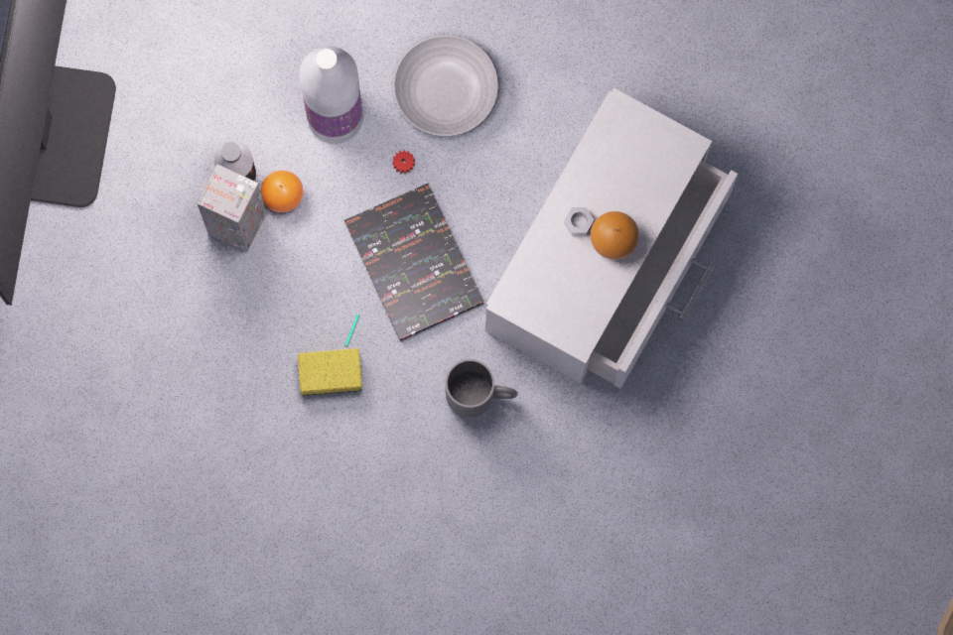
From the viewpoint of this shot, is the gear @ [403, 158] under 2 metres away?
=> no
Estimate the distance between the camera and the bowl @ [445, 85].
=> 4.52 metres
What's the range from the camera to the nut @ [574, 229]?
=> 4.28 metres
What's the camera's distance to the sponge @ [330, 371]?
=> 4.39 metres
What's the depth of the spot at [736, 453] in this frame?
=> 4.40 metres
Quick one: depth of the spot at [216, 389]?
=> 4.42 metres
Compute the depth of the spot at [391, 252] in camera coordinates.
=> 4.45 metres
